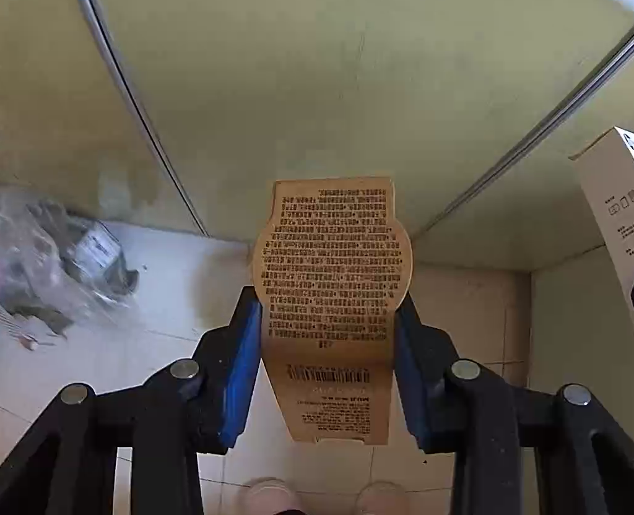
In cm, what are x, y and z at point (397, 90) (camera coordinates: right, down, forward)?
(5.8, -11.9, 24.9)

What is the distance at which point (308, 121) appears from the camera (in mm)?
303

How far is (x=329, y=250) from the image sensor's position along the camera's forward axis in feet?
0.336

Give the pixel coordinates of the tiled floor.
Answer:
(91, 379)

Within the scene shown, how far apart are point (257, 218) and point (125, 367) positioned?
0.415m

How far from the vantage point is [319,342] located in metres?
0.100

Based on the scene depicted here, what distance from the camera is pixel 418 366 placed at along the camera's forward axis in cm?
8.2

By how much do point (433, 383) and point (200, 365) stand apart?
5.1 cm

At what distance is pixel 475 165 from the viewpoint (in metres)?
0.335

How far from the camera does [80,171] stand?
44.5 cm

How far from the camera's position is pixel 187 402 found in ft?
0.242

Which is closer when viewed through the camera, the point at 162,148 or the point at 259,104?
the point at 259,104

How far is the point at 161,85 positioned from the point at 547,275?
0.756m

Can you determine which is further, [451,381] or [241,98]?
[241,98]

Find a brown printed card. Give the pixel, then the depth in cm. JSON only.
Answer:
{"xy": [334, 293], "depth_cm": 10.0}

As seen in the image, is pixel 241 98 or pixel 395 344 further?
pixel 241 98

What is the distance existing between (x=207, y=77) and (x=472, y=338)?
65.9cm

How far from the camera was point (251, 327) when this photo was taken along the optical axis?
0.318 feet

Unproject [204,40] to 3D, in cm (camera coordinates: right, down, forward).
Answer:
(-7.7, -14.2, 21.5)
